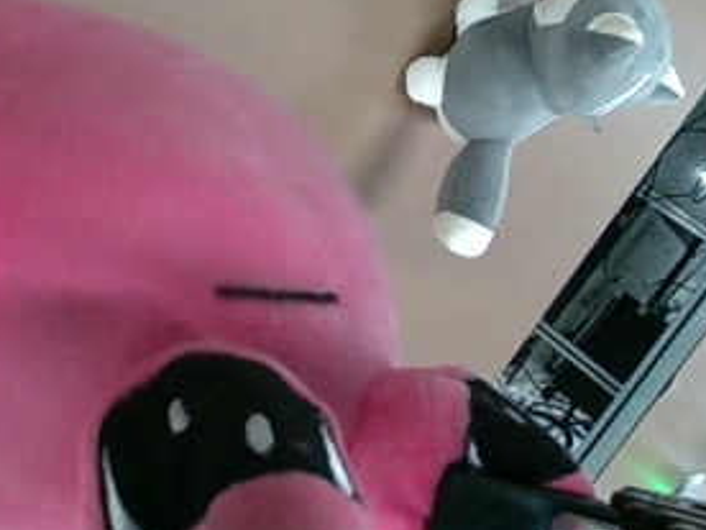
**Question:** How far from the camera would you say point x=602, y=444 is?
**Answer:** roughly 73.2 inches

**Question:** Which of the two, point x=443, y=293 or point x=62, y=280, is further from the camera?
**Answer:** point x=443, y=293

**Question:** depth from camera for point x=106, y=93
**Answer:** roughly 8.5 inches

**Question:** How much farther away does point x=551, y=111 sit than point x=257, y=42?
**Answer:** roughly 4.1 inches

